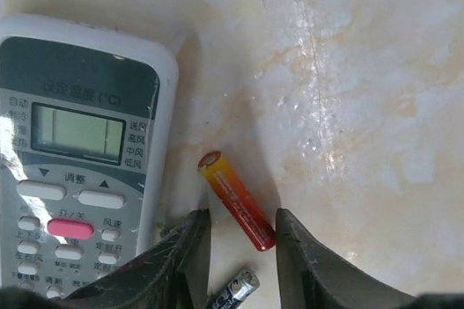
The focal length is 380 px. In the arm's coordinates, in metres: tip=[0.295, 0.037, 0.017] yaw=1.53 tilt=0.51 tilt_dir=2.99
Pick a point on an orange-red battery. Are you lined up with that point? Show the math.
Orange-red battery: pixel (225, 182)
Spot straight below the gripper: (240, 216)
Error right in the image ~ -0.006 m
Error up in the image ~ 0.015 m
Image right, in the arm's axes = (cos(yaw), sin(yaw)) = (cos(1.53), sin(1.53)) = (0.041, 0.999)
Image up, in the arm's axes = (-sin(yaw), cos(yaw)) = (-0.999, 0.041)
Move = error right * image right + error up * image up = -0.006 * (0.041, 0.999) + 0.015 * (-0.999, 0.041) = (-0.015, -0.005) m
Goal = tip + move = (0.295, 0.037) + (-0.015, -0.005) = (0.280, 0.032) m
Length of the move = sqrt((-0.015)**2 + (-0.005)**2) = 0.016 m
Lined up (within 0.02 m)? 0.016 < 0.02, so yes
